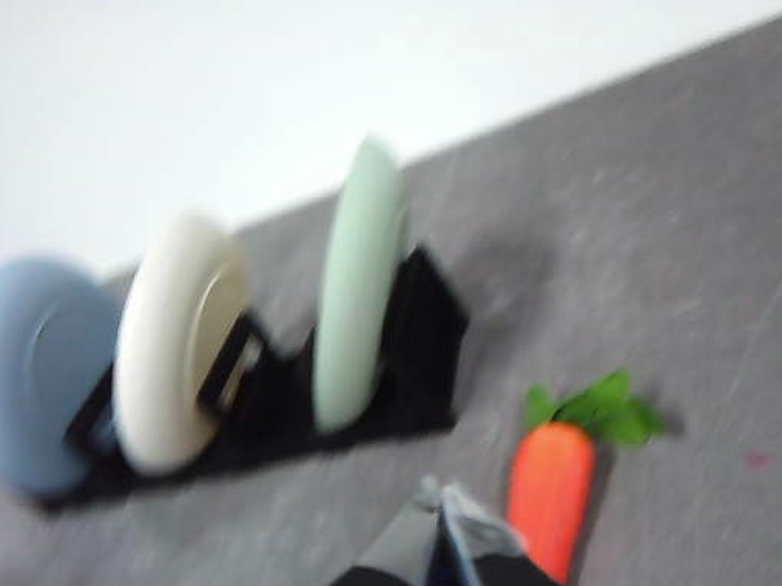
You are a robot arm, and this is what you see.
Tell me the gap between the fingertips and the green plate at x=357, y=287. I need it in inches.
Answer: My estimate: 10.0 in.
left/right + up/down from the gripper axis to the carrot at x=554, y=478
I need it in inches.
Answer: The alignment correction needed for the carrot at x=554, y=478 in gripper coordinates is 2.3 in right and 4.3 in down.
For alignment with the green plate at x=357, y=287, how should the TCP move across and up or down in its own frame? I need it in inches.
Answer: It's 1.8 in left and 0.9 in down in the gripper's frame.
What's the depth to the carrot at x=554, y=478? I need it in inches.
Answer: I'd estimate 13.9 in.
